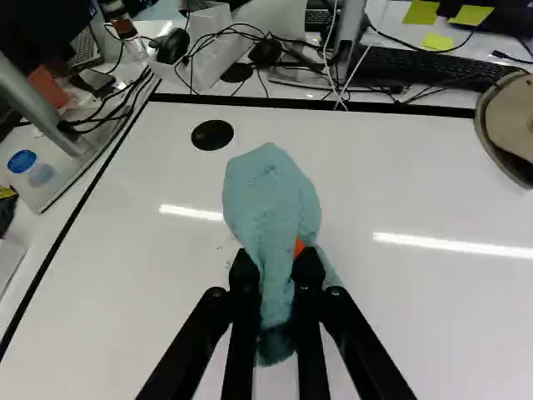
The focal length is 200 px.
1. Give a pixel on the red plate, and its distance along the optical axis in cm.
I can't find the red plate in this picture.
2. Find a round black grommet. Give the pixel, then the depth in cm.
(212,136), 39.8cm
